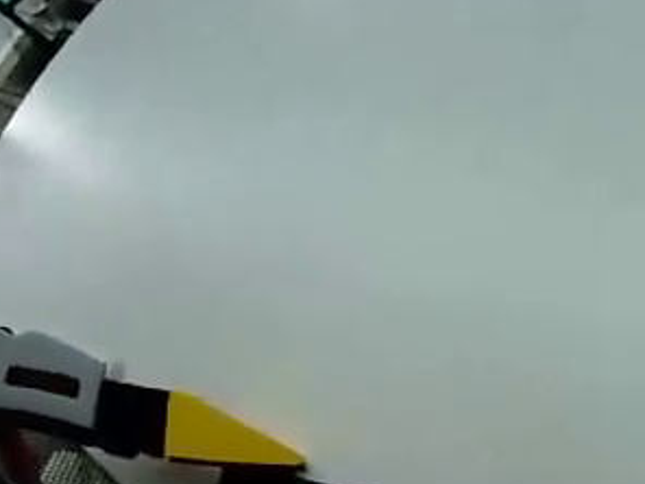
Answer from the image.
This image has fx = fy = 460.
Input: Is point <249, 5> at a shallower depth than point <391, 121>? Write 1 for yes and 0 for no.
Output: 0
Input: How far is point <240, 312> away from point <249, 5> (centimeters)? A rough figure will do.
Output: 28 centimeters
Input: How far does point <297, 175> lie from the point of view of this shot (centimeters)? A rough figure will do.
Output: 22 centimeters
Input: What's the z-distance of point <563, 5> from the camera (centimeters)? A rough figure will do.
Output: 20 centimeters
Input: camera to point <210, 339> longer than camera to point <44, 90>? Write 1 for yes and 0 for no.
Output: 0
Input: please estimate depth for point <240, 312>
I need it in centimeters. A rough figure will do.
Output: 19 centimeters
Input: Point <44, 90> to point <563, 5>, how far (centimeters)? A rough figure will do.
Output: 72 centimeters
